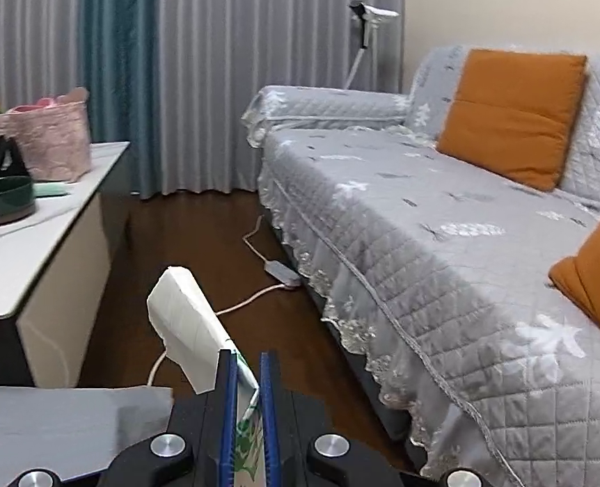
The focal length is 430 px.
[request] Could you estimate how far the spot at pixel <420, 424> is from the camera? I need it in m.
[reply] around 0.583 m
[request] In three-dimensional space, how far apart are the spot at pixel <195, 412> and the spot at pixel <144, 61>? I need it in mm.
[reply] around 2170 mm
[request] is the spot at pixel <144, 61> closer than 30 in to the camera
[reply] nope
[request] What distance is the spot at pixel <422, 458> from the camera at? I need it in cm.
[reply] around 59.6 cm
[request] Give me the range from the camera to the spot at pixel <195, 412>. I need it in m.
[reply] around 0.088 m
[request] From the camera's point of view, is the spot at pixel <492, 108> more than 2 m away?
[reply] nope
